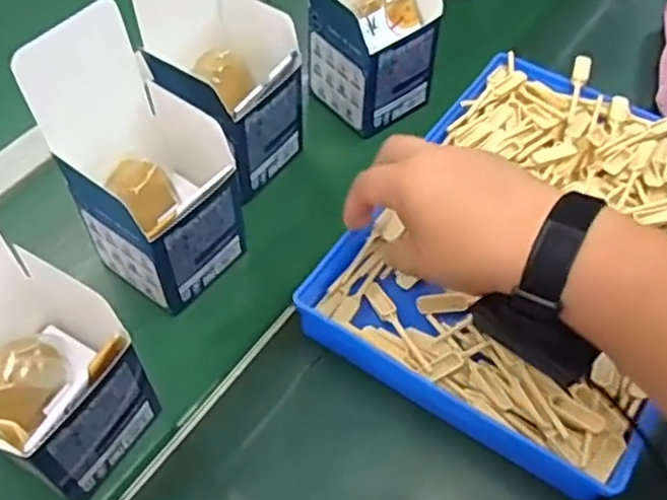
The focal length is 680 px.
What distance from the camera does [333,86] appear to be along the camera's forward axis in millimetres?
604

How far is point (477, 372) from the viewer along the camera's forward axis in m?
0.445

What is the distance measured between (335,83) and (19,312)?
0.325 m

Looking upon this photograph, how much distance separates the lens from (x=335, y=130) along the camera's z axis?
2.107ft

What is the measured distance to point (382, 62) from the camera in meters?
0.553

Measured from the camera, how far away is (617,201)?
19.91 inches

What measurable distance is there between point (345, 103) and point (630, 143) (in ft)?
0.770

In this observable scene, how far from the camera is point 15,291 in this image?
401 millimetres

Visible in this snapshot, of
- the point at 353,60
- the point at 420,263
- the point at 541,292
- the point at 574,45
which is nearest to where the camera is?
the point at 541,292

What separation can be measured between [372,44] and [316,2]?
0.181 feet

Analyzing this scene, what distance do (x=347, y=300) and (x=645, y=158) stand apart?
0.252 meters

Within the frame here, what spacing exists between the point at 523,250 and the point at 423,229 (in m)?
0.060

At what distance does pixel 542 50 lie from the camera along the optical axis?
74.5 centimetres

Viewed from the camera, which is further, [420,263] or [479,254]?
[420,263]

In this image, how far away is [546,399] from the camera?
0.426 meters

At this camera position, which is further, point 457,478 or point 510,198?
point 457,478

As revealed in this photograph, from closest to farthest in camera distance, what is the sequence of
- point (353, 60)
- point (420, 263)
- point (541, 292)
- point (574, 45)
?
1. point (541, 292)
2. point (420, 263)
3. point (353, 60)
4. point (574, 45)

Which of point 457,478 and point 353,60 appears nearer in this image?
point 457,478

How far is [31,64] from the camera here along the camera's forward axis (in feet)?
1.307

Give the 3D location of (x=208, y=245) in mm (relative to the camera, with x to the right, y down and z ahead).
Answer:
(-88, -3, 480)

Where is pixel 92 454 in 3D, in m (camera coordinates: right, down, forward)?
(-0.143, 0.122, 0.399)

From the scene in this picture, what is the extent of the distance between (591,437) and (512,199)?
162mm

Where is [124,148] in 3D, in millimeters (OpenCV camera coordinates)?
(-146, -71, 481)
